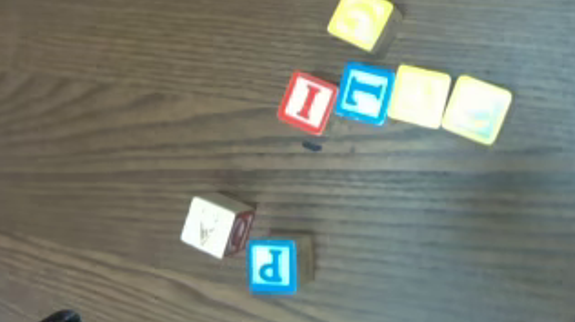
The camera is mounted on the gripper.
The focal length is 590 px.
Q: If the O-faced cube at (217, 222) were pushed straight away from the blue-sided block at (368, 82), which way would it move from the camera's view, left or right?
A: left
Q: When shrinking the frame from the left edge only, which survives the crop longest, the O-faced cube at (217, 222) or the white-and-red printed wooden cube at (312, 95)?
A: the white-and-red printed wooden cube
